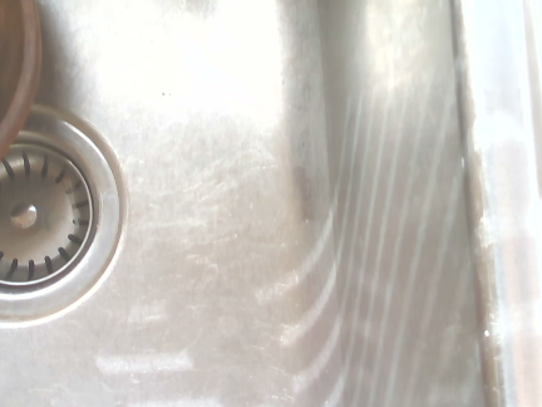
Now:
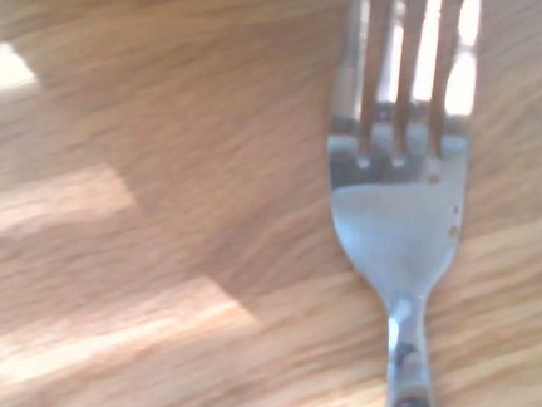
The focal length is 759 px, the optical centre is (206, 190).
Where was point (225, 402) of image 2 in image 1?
out of view
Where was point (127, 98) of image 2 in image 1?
out of view
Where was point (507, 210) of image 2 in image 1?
out of view
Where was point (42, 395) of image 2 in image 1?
out of view
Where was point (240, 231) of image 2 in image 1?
out of view
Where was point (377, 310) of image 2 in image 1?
out of view
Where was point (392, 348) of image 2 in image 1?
out of view
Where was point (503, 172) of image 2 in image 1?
out of view
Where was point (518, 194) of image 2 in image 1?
out of view
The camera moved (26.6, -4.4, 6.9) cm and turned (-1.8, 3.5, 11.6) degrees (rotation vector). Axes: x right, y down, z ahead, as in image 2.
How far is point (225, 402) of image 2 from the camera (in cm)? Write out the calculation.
Match in image 1: out of view, so can't triangulate
Depth ≈ 14.1 cm
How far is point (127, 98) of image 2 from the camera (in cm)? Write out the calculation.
Match in image 1: out of view, so can't triangulate
Depth ≈ 14.2 cm
